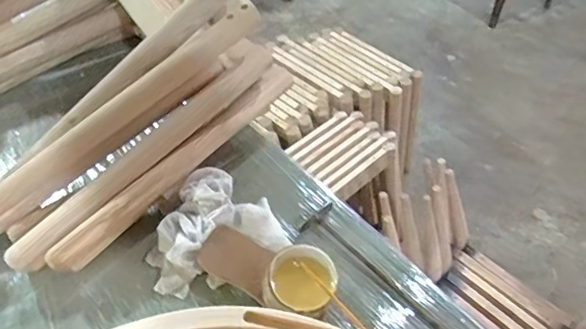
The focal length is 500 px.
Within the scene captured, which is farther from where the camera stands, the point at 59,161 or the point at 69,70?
the point at 69,70

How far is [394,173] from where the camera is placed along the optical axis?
4.681ft

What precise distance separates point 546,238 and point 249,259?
1410 millimetres

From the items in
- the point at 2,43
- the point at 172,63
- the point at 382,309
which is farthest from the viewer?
the point at 2,43

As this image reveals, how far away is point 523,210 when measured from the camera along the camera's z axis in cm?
174.3

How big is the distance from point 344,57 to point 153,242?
109.2cm

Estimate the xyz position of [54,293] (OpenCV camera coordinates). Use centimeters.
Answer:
(-29.0, 15.7, 61.6)

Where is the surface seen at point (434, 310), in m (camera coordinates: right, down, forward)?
(0.169, 0.175, 0.599)

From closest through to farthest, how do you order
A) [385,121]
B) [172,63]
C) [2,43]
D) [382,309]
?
1. [382,309]
2. [172,63]
3. [2,43]
4. [385,121]

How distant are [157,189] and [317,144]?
0.787 meters

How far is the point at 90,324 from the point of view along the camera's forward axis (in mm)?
591

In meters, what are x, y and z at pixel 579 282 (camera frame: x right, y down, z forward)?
(0.909, 0.376, 1.581)

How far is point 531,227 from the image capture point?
1.708 meters

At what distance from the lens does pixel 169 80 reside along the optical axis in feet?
2.214

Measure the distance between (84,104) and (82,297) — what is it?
24.8 centimetres

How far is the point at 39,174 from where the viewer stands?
64.2 cm

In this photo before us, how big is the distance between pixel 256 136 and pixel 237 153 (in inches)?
1.92

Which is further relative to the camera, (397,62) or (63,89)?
(397,62)

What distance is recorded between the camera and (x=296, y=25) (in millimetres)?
2503

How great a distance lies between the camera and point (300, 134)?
1.419m

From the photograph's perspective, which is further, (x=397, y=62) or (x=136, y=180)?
(x=397, y=62)

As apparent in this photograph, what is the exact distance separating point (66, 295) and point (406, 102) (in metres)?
1.226

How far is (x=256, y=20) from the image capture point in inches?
26.85
